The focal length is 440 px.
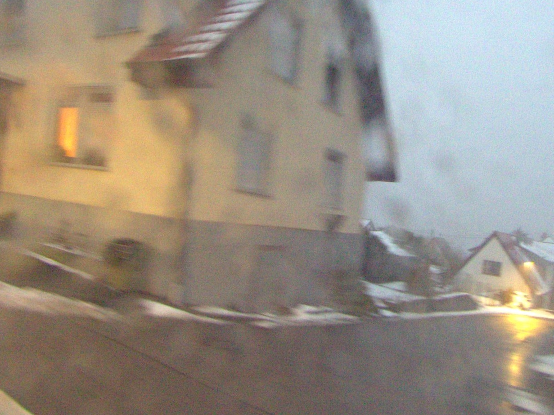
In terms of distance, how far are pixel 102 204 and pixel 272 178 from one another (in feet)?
12.4

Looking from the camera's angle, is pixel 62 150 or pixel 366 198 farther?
pixel 366 198

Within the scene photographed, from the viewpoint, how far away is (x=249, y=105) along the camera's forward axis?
10142 millimetres

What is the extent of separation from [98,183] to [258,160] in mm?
3429

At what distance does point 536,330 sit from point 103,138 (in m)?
10.6

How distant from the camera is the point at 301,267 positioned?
40.4ft

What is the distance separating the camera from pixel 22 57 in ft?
38.0

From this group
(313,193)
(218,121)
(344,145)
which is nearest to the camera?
(218,121)

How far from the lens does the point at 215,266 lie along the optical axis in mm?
9522

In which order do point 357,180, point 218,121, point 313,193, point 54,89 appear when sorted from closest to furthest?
point 218,121 < point 54,89 < point 313,193 < point 357,180

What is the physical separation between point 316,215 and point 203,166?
186 inches

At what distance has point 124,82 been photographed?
9.46 m

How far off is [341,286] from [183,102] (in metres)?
7.68

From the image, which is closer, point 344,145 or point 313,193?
point 313,193

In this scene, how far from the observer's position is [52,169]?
10.6m

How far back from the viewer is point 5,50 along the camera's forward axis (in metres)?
12.0

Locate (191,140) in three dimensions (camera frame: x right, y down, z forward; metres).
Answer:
(-1.58, -1.20, 8.69)

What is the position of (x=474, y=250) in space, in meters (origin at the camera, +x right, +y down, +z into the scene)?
(21.30, 4.49, 45.62)

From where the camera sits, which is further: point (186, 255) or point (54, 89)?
point (54, 89)

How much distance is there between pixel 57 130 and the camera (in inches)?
430

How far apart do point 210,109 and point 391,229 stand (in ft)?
61.6

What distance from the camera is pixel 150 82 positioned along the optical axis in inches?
338

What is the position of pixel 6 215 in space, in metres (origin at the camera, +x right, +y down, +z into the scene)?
(-5.77, 0.17, 10.46)
